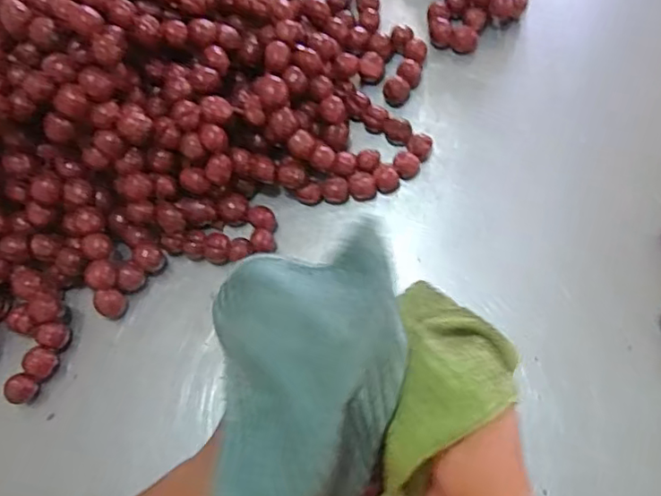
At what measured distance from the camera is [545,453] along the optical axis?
2.073 feet

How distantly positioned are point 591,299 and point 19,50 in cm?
70.7

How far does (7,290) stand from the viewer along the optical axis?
2.421 feet

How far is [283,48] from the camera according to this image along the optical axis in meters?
0.783

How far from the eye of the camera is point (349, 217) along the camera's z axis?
2.581 feet

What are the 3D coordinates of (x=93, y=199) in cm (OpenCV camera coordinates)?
(-28.4, -5.7, 74.7)

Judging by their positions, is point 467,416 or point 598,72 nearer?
point 467,416

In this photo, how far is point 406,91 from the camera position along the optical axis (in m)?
0.818

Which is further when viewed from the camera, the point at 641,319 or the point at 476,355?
the point at 641,319

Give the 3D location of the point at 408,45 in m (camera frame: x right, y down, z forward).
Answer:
(0.111, -0.281, 0.844)

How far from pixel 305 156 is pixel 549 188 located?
1.040 feet

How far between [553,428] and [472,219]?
0.916 ft

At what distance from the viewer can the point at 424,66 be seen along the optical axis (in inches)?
33.89

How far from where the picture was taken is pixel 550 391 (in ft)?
2.153

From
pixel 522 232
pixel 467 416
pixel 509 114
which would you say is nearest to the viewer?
pixel 467 416

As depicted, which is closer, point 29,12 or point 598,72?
point 29,12

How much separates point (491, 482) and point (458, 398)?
0.063 meters

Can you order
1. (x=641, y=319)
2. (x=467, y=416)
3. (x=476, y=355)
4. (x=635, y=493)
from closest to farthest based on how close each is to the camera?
(x=467, y=416) < (x=476, y=355) < (x=635, y=493) < (x=641, y=319)

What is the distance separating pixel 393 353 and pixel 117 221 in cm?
55.1

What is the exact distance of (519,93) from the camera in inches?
32.59

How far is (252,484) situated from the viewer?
1.066 feet

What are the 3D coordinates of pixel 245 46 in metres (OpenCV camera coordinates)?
(-0.108, -0.262, 0.810)

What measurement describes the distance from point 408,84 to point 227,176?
0.283 metres
